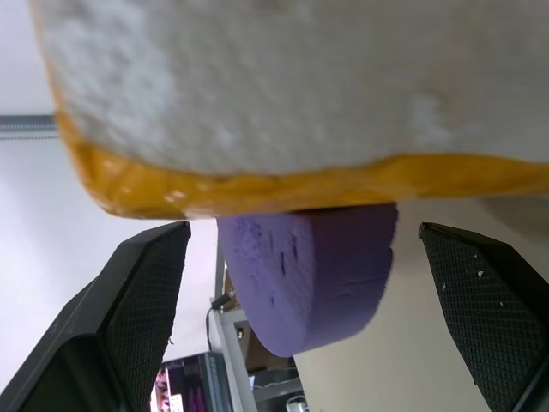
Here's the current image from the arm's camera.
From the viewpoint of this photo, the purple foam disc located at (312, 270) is 8.0 cm away.
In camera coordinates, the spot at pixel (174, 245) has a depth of 8.8 cm.
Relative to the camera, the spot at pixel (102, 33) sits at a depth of 4.7 cm.
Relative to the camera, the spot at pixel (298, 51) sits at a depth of 4.7 cm.
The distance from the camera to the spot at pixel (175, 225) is 9.0 cm.
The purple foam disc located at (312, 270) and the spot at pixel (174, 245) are 3.6 cm apart.
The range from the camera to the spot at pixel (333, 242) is 7.8 cm.
